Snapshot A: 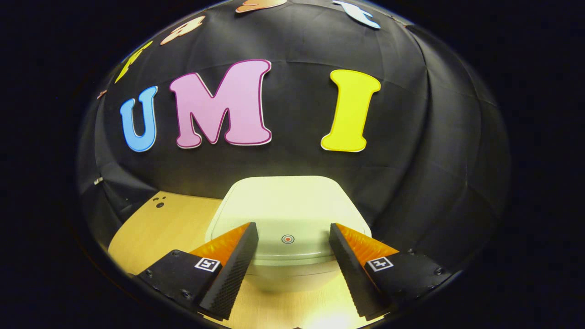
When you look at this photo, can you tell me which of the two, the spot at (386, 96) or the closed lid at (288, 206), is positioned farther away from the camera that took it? the spot at (386, 96)
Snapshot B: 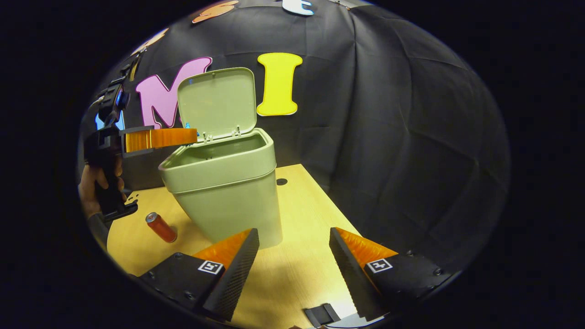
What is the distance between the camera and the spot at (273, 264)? roughly 12.0 in
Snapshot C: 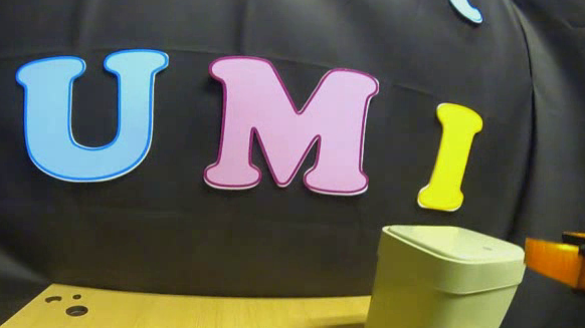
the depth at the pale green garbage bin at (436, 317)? roughly 13.5 in
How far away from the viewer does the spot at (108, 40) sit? roughly 22.6 in
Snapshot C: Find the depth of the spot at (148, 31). roughly 23.4 in
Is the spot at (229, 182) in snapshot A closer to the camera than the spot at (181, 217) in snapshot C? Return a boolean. true
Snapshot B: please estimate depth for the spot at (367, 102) roughly 19.5 in
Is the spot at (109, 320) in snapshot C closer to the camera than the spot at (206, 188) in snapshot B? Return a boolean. false
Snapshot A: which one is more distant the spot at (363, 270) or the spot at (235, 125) the spot at (235, 125)
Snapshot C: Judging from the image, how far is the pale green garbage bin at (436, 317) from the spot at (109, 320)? roughly 24.2 in
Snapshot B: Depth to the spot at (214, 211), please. roughly 8.9 in
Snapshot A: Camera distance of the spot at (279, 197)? roughly 8.9 in
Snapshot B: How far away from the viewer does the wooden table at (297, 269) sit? roughly 11.5 in
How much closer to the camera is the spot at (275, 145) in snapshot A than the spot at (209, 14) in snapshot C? 6.7 in
